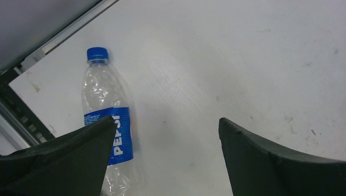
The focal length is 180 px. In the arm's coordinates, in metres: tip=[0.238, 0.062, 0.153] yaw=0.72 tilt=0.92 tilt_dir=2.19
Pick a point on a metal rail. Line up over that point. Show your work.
Metal rail: at (69, 30)
Spot straight below the gripper: (158, 112)
Offset right in the picture ≈ -0.145 m
Offset up in the picture ≈ 0.133 m
Picture right, in the arm's axes = (cos(yaw), sin(yaw)) = (cos(0.72), sin(0.72)) = (0.752, 0.659)
Picture up, in the arm's axes = (-sin(yaw), cos(yaw)) = (-0.659, 0.752)
Move = offset right * picture right + offset up * picture up = -0.145 * (0.752, 0.659) + 0.133 * (-0.659, 0.752) = (-0.197, 0.004) m
Goal = tip + move = (0.238, 0.062) + (-0.197, 0.004) = (0.041, 0.066) m
Length of the move = sqrt((-0.197)^2 + 0.004^2) = 0.197 m
Lined up before the move (within 0.02 m)? 0.197 >= 0.02, so no
